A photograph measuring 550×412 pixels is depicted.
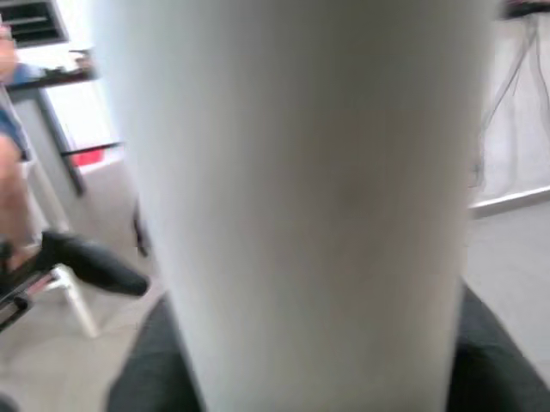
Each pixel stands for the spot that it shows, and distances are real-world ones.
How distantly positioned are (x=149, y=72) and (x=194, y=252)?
2.9 centimetres

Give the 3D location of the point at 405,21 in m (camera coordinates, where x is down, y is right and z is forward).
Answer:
(-0.023, 0.016, 0.044)

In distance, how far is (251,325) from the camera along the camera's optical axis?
6.1 centimetres

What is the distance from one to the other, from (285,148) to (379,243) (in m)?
0.02

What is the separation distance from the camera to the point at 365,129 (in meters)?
0.05

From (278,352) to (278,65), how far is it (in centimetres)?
4.8

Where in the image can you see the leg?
(301, 198)

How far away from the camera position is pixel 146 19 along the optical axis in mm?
45

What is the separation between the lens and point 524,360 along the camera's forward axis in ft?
0.21

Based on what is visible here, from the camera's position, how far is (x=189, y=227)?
0.06 meters

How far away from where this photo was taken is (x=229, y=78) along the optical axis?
0.153 feet

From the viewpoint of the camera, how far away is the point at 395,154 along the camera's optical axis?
1.90 inches

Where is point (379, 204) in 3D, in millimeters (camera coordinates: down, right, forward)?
(0, 15, 51)

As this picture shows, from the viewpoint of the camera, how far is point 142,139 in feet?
0.18

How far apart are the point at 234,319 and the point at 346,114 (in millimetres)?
39
